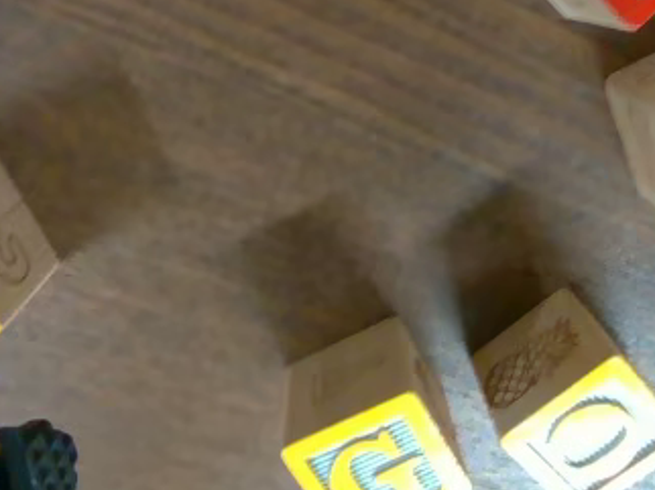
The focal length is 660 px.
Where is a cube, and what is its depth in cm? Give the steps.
Location: (590, 434)
Opposite edges: (507, 331), (630, 485)
Size in pixels = √((630 − 507)² + (485 − 331)²) = 197 px
Real size ≈ 4.1 cm
Depth = focal length × real size / size in pixels = 660 × 4.1 / 197 = 13.7 cm
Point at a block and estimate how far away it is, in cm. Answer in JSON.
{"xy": [369, 454], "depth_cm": 13.3}
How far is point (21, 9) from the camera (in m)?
0.127
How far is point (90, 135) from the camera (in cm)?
13.7
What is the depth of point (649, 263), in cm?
15.6
